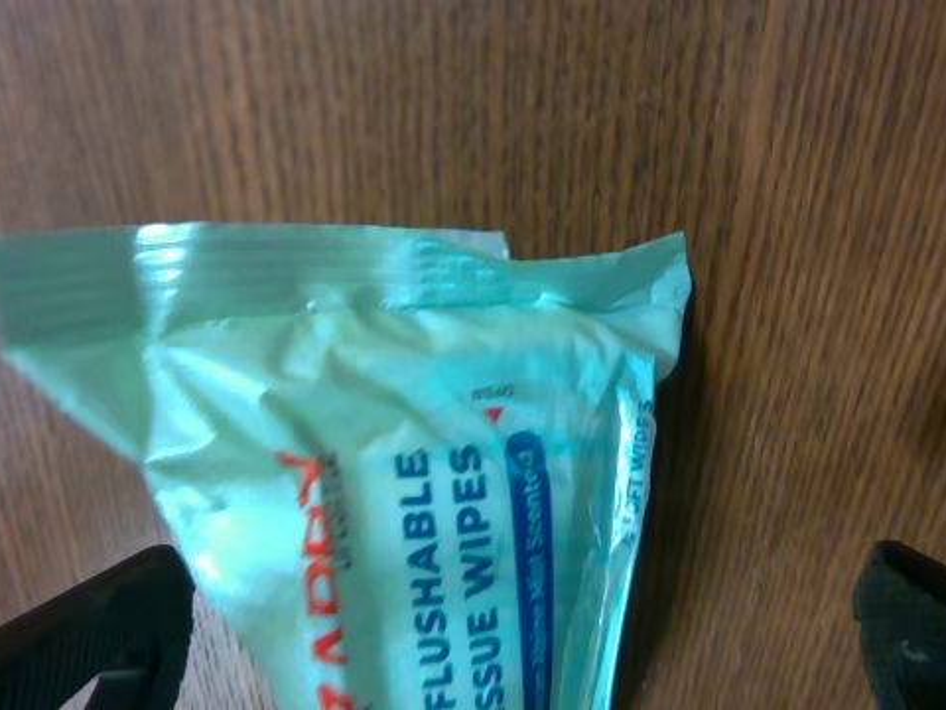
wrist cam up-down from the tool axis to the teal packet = up by 3.8 cm
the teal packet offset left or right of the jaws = left by 1.9 cm
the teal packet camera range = 7.1 cm
